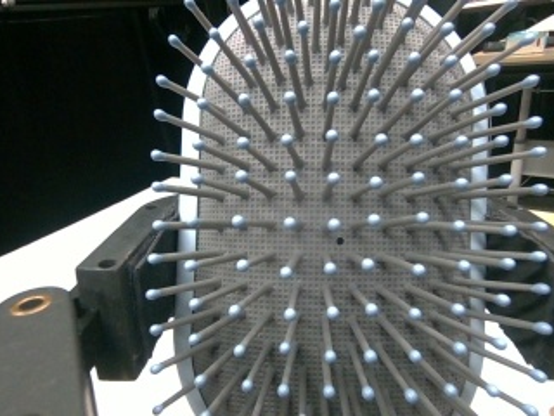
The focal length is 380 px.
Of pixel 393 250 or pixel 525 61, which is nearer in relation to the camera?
pixel 393 250

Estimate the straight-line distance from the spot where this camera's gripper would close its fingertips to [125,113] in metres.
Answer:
1.136

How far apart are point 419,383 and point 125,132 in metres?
1.171

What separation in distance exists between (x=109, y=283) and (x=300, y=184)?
4.2cm

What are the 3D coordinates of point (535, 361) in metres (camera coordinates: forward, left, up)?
(0.074, -0.053, -0.031)

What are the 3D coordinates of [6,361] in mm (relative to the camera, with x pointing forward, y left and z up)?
(51, 35, -20)

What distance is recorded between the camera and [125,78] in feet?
3.618

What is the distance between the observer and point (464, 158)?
0.079 meters

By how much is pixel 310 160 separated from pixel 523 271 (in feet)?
0.165

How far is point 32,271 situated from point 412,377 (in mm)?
479

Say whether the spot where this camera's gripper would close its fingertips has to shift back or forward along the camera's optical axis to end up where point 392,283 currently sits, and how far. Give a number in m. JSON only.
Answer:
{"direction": "back", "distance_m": 0.031}

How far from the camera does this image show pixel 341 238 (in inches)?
3.24

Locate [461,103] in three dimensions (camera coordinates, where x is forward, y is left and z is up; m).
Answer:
(0.080, -0.040, 0.023)

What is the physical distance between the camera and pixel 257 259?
0.080 m

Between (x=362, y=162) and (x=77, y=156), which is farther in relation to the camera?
(x=77, y=156)

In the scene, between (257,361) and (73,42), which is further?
(73,42)

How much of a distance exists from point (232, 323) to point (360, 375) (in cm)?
3.0

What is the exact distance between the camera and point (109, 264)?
0.070 metres

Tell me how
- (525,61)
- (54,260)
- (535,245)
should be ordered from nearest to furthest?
1. (535,245)
2. (54,260)
3. (525,61)

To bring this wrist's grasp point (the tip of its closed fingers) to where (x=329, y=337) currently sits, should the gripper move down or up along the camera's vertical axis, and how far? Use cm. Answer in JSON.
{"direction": "down", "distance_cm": 2.0}

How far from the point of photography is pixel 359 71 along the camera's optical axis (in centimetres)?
7.9

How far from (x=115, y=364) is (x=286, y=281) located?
0.120ft

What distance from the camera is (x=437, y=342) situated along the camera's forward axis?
78 mm

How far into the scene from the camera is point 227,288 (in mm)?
80

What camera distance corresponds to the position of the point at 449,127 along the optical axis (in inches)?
3.07

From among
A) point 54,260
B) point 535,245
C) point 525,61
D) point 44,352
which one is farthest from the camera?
point 525,61

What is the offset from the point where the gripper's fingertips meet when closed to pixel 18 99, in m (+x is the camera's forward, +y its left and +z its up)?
(0.764, 0.599, 0.252)
